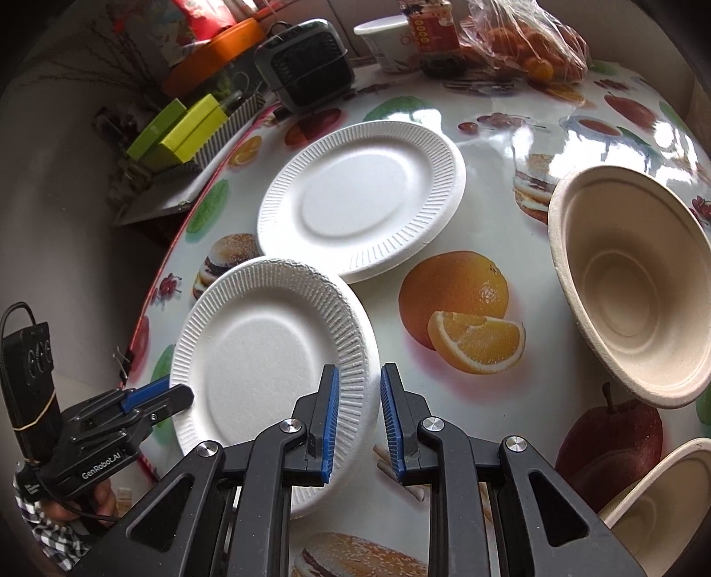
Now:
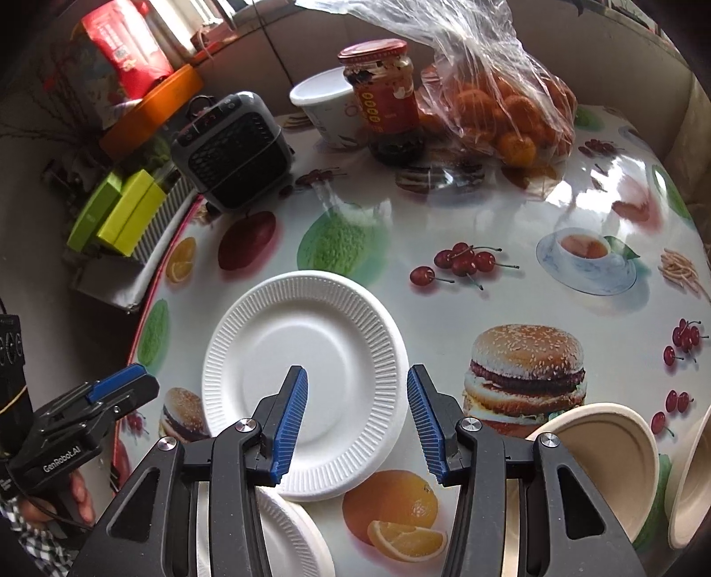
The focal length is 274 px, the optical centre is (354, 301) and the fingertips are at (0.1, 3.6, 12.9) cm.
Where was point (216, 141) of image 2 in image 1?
[295, 48]
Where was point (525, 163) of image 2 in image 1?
[545, 77]
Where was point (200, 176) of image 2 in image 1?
[278, 73]
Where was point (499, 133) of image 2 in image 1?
[522, 55]
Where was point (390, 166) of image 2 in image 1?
[438, 79]
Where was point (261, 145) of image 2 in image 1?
[331, 57]
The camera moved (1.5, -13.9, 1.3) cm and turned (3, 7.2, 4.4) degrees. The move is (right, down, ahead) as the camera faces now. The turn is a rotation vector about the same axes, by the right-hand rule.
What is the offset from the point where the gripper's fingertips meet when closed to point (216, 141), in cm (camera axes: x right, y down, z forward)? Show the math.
In image 1: (295, 48)
Lens distortion: too large to triangulate
Estimated depth ≈ 22.0 cm
Right of the camera ≈ -14.3 cm
Down from the camera ≈ -16.5 cm
From the fingertips = (right, down, depth) - fingertips = (-14.3, -16.5, 22.0) - (0.1, 3.6, 12.9) = (-14.4, -20.1, 9.1) cm
If I closed now, would that point be between the fingertips? no
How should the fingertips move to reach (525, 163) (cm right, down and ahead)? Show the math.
In image 1: (545, 77)
Lens distortion: too large to triangulate
Estimated depth ≈ 21.2 cm
Right of the camera ≈ 17.3 cm
Down from the camera ≈ -14.1 cm
From the fingertips = (right, down, depth) - fingertips = (17.3, -14.1, 21.2) - (0.1, 3.6, 12.9) = (17.2, -17.7, 8.3) cm
If I closed now, would that point be between the fingertips? no
